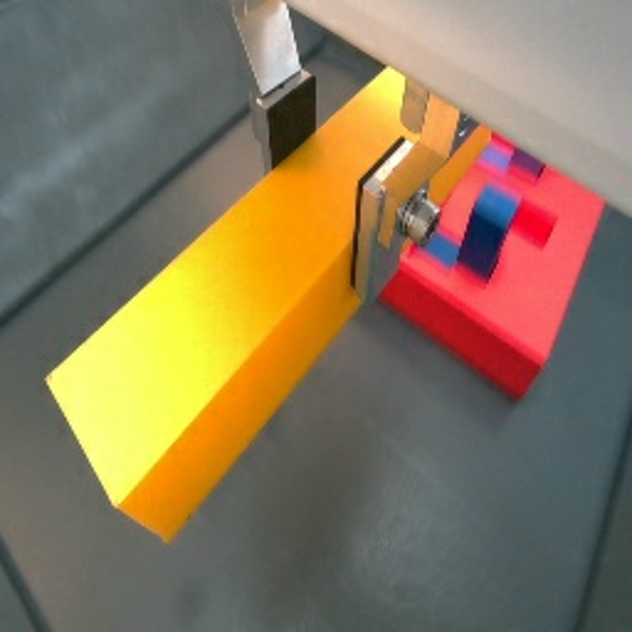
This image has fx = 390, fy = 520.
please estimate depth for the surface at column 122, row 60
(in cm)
48 cm

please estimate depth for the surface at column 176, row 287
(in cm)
13 cm

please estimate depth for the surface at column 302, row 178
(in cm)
15 cm

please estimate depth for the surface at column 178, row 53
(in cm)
52 cm

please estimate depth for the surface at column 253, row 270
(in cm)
13 cm

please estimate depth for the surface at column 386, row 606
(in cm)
29 cm

